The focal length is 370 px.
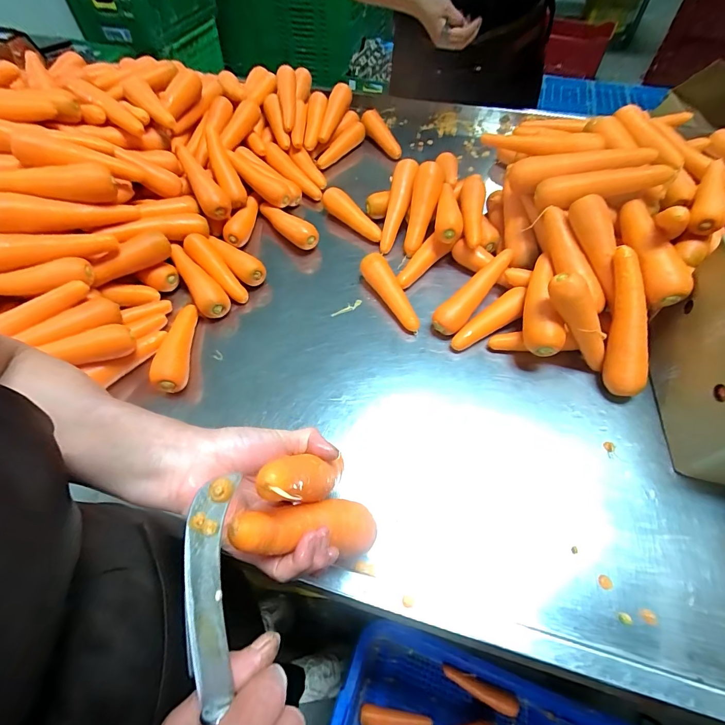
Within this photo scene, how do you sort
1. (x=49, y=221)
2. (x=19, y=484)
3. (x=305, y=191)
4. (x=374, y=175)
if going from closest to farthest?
(x=19, y=484) < (x=49, y=221) < (x=305, y=191) < (x=374, y=175)

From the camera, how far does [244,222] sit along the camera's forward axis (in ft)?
2.398

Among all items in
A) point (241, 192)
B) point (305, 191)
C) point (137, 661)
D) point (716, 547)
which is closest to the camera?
point (137, 661)

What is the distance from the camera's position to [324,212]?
32.39 inches

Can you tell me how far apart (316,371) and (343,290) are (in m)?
0.179

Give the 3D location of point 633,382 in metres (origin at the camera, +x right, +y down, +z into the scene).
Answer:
(0.370, 0.028, 0.511)

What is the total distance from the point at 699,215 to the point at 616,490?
1.468ft

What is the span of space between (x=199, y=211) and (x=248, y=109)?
333 mm

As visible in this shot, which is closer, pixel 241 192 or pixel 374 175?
pixel 241 192

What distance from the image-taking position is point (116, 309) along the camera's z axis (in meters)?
0.579

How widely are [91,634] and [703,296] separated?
0.735 metres

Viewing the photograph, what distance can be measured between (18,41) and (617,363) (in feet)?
5.655

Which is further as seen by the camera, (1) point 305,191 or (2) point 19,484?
(1) point 305,191

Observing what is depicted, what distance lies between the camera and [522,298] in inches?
23.93

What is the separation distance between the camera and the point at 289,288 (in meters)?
0.697

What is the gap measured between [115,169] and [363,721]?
1.297 m

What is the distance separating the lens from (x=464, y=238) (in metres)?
0.678

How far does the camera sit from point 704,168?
0.674 m

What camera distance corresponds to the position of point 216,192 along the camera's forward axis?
2.313ft

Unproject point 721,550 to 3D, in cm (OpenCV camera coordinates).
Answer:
(41.2, 21.6, 43.0)

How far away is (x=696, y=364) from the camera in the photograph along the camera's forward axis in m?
0.485

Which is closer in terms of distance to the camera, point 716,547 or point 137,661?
point 137,661

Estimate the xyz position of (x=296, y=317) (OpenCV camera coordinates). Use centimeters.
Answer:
(-11.2, -7.6, 63.0)
